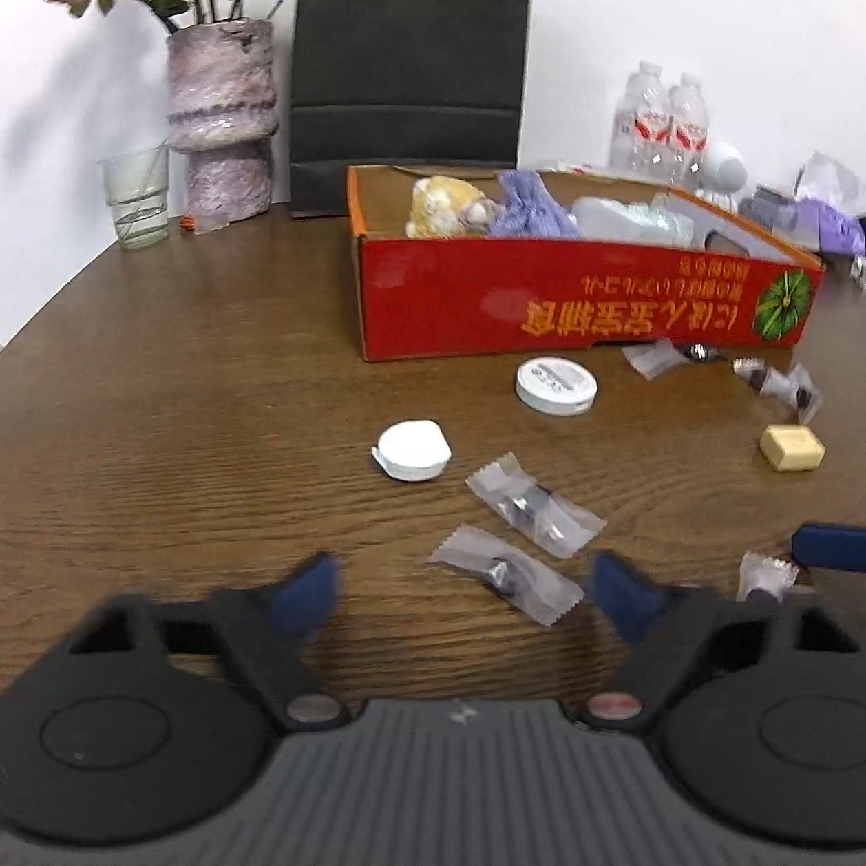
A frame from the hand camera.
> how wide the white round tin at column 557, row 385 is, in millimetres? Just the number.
42
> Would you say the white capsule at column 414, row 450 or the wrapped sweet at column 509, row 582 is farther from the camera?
white capsule
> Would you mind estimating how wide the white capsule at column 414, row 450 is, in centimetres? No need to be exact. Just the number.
3
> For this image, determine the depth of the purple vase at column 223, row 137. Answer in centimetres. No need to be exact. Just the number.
44
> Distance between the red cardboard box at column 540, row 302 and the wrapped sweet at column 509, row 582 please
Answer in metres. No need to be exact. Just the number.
0.16
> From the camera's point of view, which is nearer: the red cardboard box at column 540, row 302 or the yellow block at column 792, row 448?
yellow block
